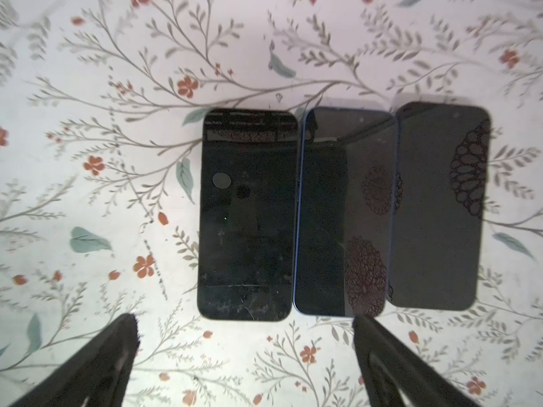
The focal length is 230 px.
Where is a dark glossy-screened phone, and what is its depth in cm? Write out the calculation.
Pixel: (249, 139)
Opposite edges: (200, 213), (294, 217)
Apparent span = √((294 - 200)² + (217 - 213)²) = 94 px
Actual span ≈ 7.2 cm
Depth = focal length × actual span / apparent span = 230 × 7.2 / 94 = 17.6 cm
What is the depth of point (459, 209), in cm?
17.7
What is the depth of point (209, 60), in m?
0.179
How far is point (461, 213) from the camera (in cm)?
17.7
